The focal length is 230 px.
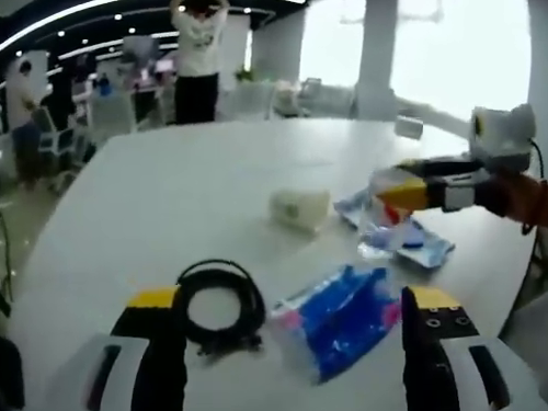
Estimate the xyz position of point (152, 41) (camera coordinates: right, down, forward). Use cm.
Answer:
(-167.8, -213.2, 220.9)

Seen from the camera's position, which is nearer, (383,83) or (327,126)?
(327,126)

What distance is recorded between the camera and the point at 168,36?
412.2 cm

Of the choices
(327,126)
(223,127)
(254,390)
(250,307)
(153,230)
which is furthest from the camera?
(327,126)

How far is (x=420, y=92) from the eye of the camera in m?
1.95

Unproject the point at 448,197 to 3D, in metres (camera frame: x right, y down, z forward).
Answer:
(0.161, -0.005, 0.171)

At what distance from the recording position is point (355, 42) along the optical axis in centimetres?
263.4

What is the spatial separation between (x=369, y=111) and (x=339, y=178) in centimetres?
113.9

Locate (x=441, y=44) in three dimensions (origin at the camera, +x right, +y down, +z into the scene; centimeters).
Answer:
(169.5, -165.0, 148.6)

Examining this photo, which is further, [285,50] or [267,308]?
[285,50]

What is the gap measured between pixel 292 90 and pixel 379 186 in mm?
3222

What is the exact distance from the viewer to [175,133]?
2.847 feet

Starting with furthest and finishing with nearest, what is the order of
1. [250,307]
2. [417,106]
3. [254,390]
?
[417,106], [250,307], [254,390]

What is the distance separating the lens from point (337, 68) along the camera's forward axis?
313.7 cm

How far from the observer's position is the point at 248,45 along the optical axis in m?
4.89

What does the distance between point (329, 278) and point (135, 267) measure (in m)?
0.26

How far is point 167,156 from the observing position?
0.64 metres

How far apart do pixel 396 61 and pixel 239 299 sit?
297.5cm

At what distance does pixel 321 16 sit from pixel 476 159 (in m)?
4.38

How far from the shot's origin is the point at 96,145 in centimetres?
198.4

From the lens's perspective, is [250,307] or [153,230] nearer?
[250,307]

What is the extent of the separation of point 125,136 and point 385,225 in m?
1.05

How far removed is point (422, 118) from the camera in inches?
78.12
